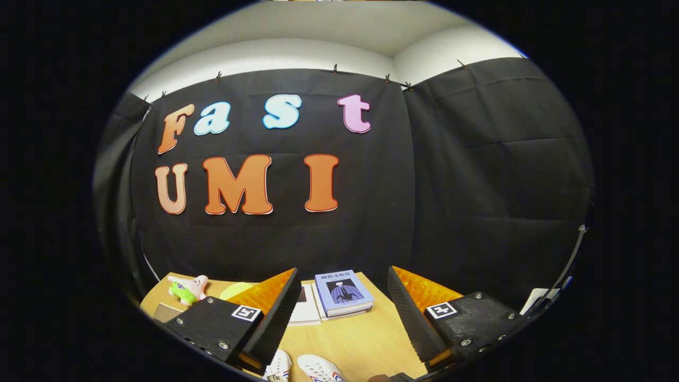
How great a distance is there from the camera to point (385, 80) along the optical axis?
0.91m

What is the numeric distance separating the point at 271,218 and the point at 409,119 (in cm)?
102.9

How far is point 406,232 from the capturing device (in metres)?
0.93

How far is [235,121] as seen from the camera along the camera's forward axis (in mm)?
662

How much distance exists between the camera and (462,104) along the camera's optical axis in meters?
0.58

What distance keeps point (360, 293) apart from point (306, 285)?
25.1 cm

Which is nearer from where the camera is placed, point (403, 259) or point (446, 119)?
point (446, 119)

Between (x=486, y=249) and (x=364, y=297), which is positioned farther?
(x=486, y=249)

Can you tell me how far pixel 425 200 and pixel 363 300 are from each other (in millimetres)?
673

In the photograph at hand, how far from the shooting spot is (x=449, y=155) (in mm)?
723

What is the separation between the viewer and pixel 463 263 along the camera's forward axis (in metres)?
0.62

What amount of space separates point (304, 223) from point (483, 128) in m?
0.97

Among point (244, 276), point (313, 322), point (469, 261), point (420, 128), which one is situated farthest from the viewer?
point (420, 128)

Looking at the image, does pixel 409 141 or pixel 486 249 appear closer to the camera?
pixel 486 249

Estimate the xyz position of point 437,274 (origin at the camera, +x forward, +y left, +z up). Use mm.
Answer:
(748, -503, -468)

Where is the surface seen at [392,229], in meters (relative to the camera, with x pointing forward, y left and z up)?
(0.904, -0.265, -0.194)

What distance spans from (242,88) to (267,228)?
0.89 metres

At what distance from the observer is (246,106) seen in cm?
67.0

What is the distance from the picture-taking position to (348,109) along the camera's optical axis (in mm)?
829

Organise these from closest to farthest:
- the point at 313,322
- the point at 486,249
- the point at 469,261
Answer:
the point at 313,322 → the point at 486,249 → the point at 469,261

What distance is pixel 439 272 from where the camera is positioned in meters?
0.74

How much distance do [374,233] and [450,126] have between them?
2.469 feet

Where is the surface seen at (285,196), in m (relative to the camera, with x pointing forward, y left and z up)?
(0.752, 0.264, 0.011)
